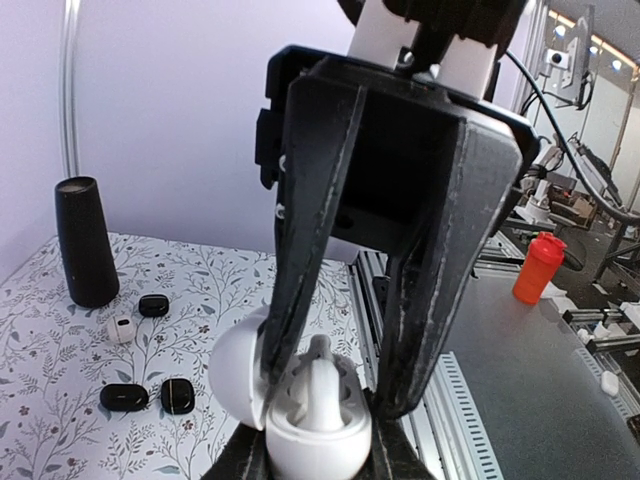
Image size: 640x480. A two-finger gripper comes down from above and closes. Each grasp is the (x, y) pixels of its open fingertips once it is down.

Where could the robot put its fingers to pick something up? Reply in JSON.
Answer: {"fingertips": [[103, 337], [141, 328]]}

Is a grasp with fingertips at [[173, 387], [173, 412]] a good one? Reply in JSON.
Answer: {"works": false, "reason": "too_narrow"}

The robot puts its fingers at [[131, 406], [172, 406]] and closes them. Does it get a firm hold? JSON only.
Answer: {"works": false, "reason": "finger_hits_object"}

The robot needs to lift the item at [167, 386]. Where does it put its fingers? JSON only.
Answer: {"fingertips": [[155, 400], [202, 397]]}

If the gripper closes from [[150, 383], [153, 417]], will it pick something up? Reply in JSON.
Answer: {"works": false, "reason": "slips"}

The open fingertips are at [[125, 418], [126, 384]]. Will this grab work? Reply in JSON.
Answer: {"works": true}

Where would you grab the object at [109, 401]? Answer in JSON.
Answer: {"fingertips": [[98, 398], [153, 401]]}

